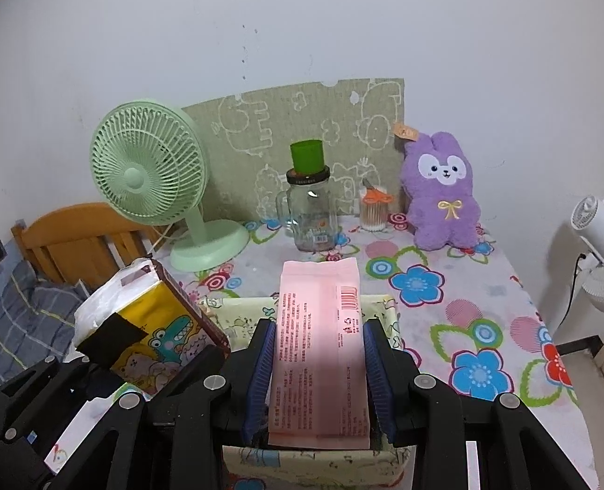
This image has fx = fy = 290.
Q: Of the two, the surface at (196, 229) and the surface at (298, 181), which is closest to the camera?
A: The surface at (298, 181)
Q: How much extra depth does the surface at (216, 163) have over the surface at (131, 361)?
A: 49 cm
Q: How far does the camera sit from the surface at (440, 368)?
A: 27 cm
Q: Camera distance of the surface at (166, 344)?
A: 11 cm
